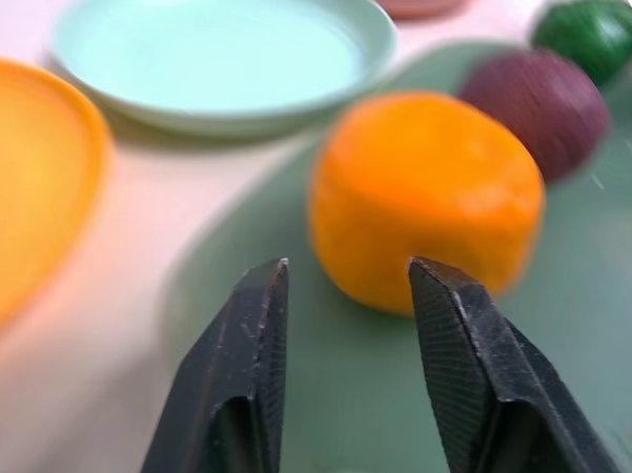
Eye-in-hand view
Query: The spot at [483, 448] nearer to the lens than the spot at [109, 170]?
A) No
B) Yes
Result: B
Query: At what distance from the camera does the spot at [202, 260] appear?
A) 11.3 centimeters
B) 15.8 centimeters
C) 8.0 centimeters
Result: B
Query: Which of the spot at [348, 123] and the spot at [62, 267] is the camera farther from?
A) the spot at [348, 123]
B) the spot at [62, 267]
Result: B
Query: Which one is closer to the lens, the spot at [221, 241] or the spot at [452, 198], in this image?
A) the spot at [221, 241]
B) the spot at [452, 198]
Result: B
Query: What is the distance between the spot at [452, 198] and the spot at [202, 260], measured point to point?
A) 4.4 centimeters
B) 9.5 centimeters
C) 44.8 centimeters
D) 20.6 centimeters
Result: B
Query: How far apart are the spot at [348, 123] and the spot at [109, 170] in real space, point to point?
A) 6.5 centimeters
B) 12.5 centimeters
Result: B
